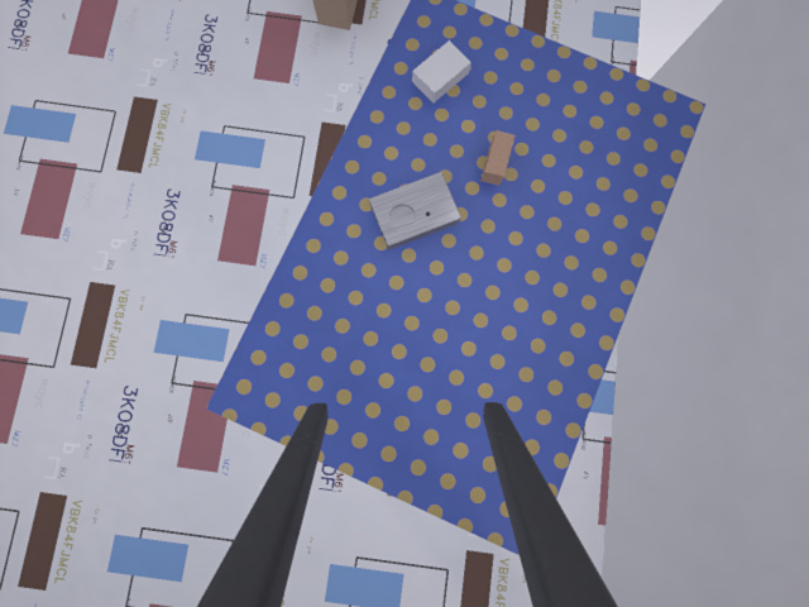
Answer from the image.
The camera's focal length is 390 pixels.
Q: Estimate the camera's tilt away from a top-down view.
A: 7 degrees.
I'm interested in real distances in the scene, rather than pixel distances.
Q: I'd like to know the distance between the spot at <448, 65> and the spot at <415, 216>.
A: 19 cm.
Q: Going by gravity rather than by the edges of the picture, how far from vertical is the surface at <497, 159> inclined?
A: 89 degrees.
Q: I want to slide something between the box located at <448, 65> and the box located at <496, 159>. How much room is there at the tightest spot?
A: 8 cm.
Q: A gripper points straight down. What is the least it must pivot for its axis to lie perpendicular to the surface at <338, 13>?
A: 90 degrees.
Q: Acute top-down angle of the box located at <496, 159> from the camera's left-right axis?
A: 74 degrees.
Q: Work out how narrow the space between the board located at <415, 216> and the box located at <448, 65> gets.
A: 10 cm.
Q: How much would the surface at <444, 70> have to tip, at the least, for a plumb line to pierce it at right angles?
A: 0 degrees.
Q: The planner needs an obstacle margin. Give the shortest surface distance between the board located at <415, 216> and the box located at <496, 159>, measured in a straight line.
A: 4 cm.
